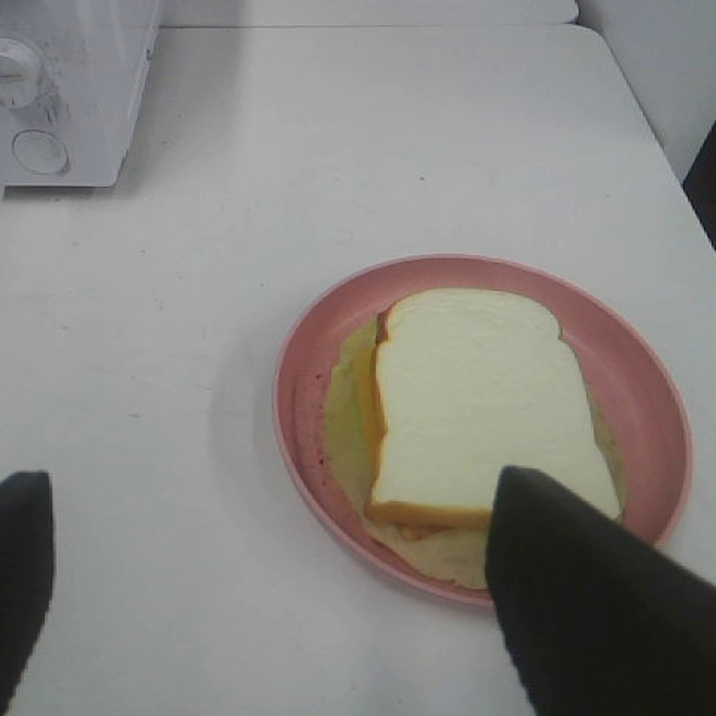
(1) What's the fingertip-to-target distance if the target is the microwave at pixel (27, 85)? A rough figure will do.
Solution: 40 centimeters
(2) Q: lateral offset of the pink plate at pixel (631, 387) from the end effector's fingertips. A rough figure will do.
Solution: right by 20 centimeters
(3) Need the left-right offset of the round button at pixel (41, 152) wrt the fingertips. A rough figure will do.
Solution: left by 14 centimeters
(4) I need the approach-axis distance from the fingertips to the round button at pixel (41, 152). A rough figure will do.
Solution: 41 centimeters
